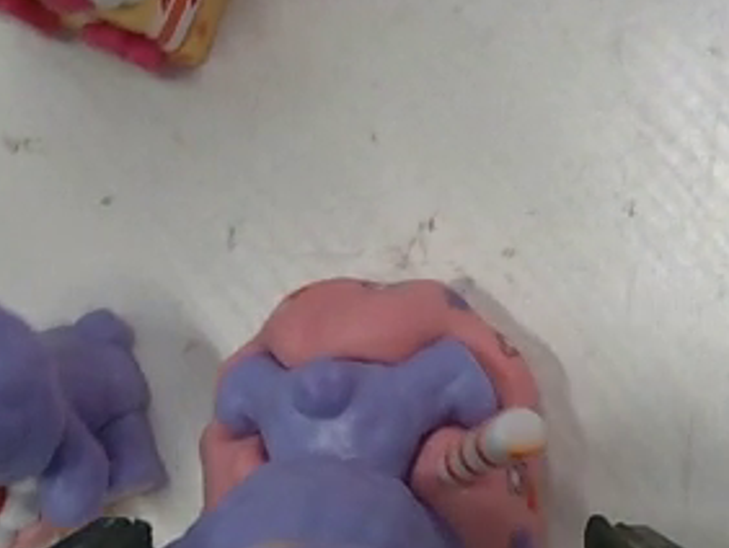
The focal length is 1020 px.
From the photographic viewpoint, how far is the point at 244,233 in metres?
0.190

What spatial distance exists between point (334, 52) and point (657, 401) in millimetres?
84

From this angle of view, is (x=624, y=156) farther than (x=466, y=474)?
Yes

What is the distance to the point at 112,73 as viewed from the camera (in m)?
0.205

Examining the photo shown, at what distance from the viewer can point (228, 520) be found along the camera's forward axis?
0.126 meters

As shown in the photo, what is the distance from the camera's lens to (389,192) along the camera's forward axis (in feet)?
0.596

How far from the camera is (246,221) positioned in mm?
190

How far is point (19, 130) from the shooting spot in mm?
211

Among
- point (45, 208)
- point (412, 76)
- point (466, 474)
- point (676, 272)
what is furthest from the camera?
point (45, 208)

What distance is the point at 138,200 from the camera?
0.653 feet

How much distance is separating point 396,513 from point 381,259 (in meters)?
0.062

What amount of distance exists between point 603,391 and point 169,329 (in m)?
0.081

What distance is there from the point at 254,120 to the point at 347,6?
0.087ft

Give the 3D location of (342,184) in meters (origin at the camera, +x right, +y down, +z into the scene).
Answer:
(-0.004, -0.016, 0.185)

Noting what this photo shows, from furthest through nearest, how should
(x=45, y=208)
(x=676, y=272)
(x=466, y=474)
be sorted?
(x=45, y=208), (x=676, y=272), (x=466, y=474)

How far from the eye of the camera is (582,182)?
0.559 ft

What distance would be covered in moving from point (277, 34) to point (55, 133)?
0.050 m

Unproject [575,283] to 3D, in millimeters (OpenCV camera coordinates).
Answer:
(35, 2, 168)

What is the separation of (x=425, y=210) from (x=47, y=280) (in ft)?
0.257

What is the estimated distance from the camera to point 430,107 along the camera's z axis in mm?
181

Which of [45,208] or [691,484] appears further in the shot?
[45,208]

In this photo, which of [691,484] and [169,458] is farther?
[169,458]

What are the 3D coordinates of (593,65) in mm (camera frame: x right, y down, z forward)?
(38, -34, 173)
